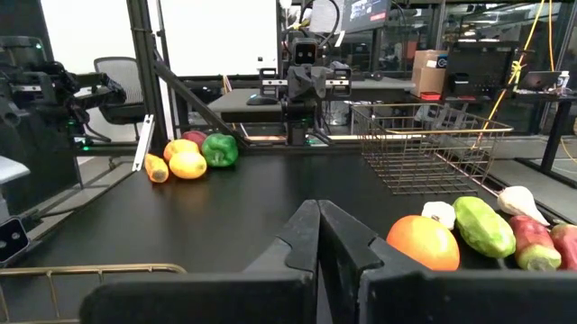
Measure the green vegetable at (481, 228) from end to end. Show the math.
True size ≈ 10.1 cm
Opposite edges: (454, 202), (509, 254)
Apparent size = √((509 - 454)² + (254 - 202)²) = 76 px
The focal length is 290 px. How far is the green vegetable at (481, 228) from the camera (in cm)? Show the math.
Depth = focal length × true size / apparent size = 290 × 10.1 / 76 = 38.5 cm
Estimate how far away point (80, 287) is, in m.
0.327
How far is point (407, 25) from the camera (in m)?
3.838
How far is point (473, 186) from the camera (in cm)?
56.5
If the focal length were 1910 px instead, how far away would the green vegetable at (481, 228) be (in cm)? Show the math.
Depth = focal length × true size / apparent size = 1910 × 10.1 / 76 = 253.8 cm
